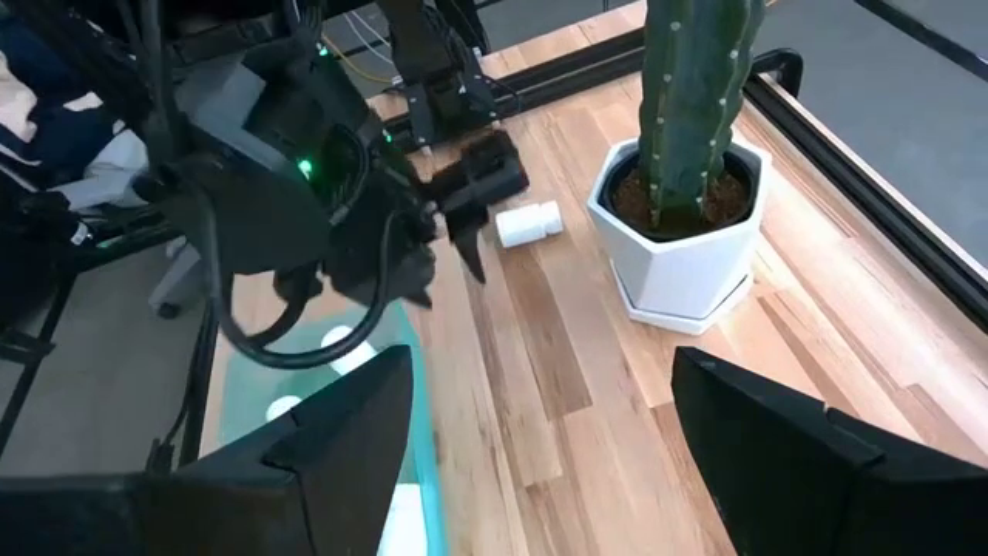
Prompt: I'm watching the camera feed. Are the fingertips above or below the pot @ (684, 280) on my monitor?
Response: below

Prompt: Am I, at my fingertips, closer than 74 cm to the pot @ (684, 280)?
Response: yes

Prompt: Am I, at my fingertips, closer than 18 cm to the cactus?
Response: no

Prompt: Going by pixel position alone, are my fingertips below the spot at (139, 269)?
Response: yes

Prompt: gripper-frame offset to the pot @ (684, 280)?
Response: right by 13.3 cm, then down by 8.4 cm, then forward by 27.5 cm

